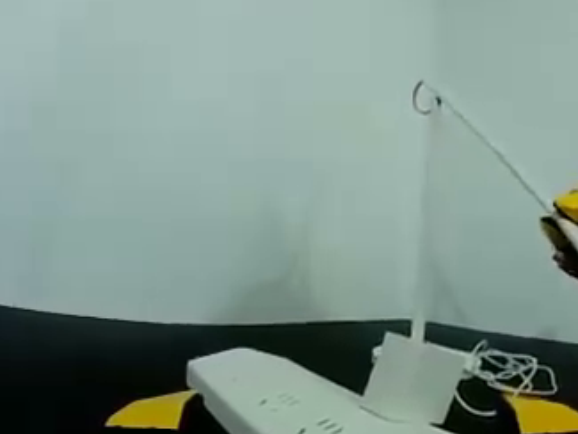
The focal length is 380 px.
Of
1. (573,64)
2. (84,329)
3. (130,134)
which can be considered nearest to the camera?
(84,329)

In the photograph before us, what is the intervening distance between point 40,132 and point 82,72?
11.3cm

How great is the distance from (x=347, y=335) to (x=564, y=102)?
698 millimetres

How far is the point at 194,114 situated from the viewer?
0.612 meters

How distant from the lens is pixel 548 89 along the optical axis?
0.689 m

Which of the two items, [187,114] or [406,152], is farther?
[406,152]

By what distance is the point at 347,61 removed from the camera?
2.651 feet

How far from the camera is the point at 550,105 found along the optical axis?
68.3 centimetres

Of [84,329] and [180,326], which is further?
[180,326]

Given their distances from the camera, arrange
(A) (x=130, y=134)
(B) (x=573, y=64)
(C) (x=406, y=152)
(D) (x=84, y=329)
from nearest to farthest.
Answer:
(D) (x=84, y=329) → (A) (x=130, y=134) → (B) (x=573, y=64) → (C) (x=406, y=152)

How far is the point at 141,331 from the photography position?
512mm

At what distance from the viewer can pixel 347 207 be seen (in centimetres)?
81.0

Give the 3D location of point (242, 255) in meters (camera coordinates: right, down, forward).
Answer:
(-0.083, 0.067, 0.665)

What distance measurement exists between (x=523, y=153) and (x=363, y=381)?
663 millimetres

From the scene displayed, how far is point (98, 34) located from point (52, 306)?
420 mm

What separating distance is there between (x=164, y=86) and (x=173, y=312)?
368 millimetres

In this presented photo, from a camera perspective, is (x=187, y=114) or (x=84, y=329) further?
(x=187, y=114)

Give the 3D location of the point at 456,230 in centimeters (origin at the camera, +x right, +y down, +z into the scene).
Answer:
(42.1, 3.3, 88.8)

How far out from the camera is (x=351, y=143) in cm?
81.6

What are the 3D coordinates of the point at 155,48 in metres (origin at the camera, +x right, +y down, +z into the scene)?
(-0.233, -0.278, 0.562)

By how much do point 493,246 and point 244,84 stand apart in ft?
2.145

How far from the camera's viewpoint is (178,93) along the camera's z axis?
1.945 feet

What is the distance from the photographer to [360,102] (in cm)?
83.3
